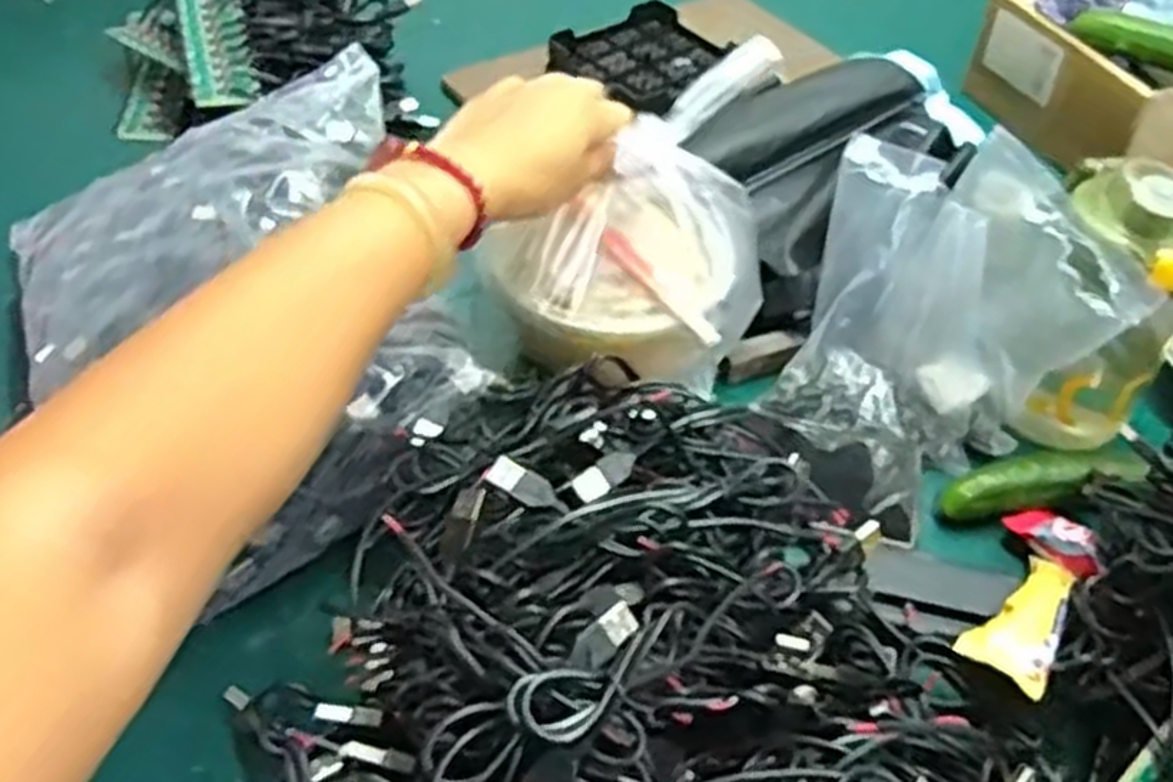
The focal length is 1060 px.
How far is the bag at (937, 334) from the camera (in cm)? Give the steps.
Edges: (766, 417), (1038, 158)
Physical size ≈ 21.1 cm
Size in the image = sqrt((1038 - 766)^2 + (417 - 158)^2) = 376 px
Distance from the camera = focal length * physical size / size in the image = 1060 * 21.1 / 376 = 59.5 cm
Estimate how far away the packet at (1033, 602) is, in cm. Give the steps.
Edges: (1064, 516), (997, 672)
Physical size ≈ 8.3 cm
Size in the image = sqrt((1064 - 997)^2 + (672 - 516)^2) = 170 px
Distance from the camera = focal length * physical size / size in the image = 1060 * 8.3 / 170 = 51.8 cm
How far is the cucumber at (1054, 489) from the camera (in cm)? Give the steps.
Edges: (936, 509), (1146, 464)
Physical size ≈ 11.9 cm
Size in the image = sqrt((1146 - 936)^2 + (509 - 464)^2) = 215 px
Distance from the camera = focal length * physical size / size in the image = 1060 * 11.9 / 215 = 58.7 cm
